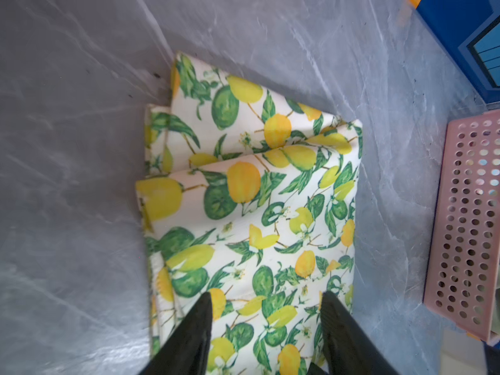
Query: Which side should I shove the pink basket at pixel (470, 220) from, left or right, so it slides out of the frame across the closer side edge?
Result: left
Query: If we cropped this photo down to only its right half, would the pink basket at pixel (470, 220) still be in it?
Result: yes
